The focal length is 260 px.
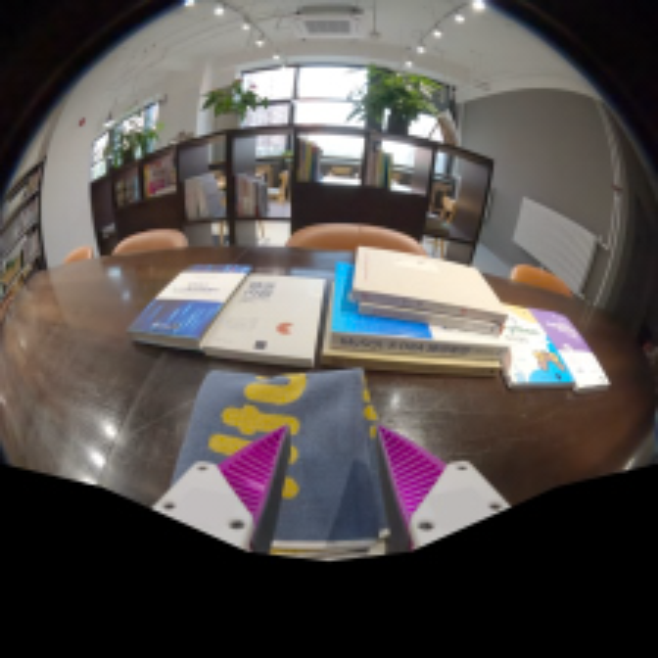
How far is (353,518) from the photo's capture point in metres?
0.147

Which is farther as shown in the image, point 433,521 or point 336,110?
point 336,110

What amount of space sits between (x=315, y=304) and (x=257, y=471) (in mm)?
319

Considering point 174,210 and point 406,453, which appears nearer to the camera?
point 406,453

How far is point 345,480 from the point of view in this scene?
0.174 meters

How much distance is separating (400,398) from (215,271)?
39.4cm

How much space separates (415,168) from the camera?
53.03 inches

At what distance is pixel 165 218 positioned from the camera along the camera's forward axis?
4.464 ft

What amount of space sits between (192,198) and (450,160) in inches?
203.81

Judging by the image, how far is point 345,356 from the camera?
0.313 metres

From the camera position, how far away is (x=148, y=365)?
0.292 m

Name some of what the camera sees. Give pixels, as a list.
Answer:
- blue-grey towel [286, 421]
- dark wooden table [89, 368]

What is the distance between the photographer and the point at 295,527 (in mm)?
142

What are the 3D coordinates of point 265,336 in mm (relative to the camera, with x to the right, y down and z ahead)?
(-84, 11, 333)

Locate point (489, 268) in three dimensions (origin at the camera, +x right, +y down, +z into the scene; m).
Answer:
(2.120, -0.790, 2.877)

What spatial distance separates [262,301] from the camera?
1.309ft

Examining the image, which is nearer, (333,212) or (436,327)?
(436,327)

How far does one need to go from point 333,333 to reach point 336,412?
0.356ft
